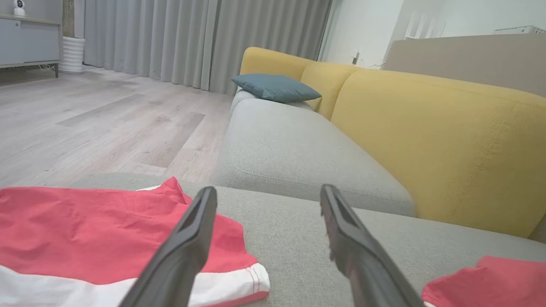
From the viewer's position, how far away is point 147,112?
207.1 centimetres

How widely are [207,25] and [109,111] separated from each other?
2082mm

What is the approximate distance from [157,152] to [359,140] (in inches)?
41.45

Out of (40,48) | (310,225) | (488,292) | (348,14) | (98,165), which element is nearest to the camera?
(488,292)

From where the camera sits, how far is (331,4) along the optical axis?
3.49 meters

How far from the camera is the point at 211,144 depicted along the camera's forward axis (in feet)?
5.74

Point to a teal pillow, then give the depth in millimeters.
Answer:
(274, 88), 1737 millimeters

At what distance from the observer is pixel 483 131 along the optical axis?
2.123 ft

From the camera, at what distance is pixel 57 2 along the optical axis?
2.71 metres

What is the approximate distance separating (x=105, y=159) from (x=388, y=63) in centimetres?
180.0

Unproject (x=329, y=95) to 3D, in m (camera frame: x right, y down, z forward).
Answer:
(0.377, -0.393, 1.814)

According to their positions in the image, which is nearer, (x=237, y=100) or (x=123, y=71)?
(x=237, y=100)

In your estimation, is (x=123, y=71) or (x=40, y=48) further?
(x=123, y=71)

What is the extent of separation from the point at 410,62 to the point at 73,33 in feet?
10.87

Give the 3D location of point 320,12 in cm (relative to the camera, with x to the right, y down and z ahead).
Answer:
(61.9, -184.9, 355.5)

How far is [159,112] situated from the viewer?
2.15 metres

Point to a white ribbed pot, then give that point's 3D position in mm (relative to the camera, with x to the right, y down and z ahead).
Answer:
(72, 54), at (-2102, -1048, 2715)

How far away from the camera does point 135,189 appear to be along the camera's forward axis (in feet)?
1.35

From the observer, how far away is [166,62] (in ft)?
11.66
